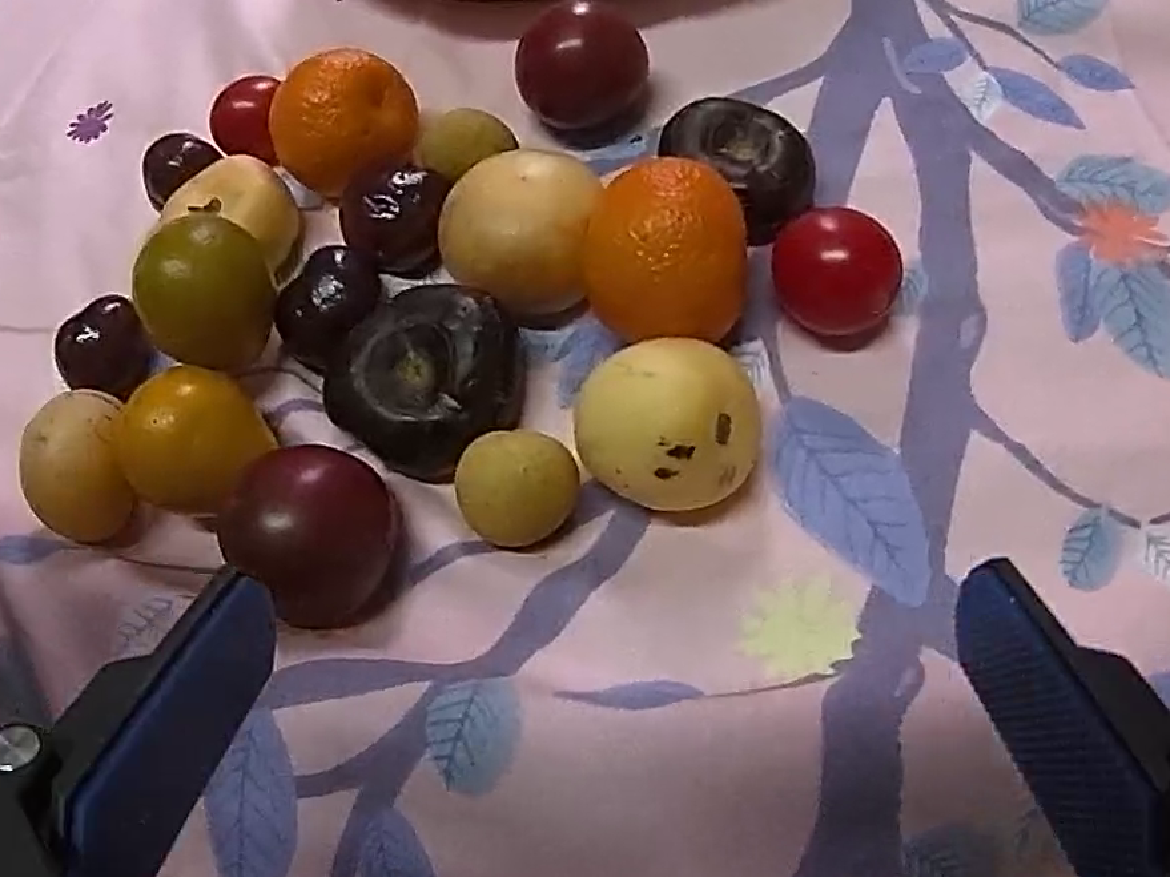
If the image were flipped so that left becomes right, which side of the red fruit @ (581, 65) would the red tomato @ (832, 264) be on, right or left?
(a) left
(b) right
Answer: (a) left
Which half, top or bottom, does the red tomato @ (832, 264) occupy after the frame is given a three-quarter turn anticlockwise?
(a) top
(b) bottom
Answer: (b) bottom
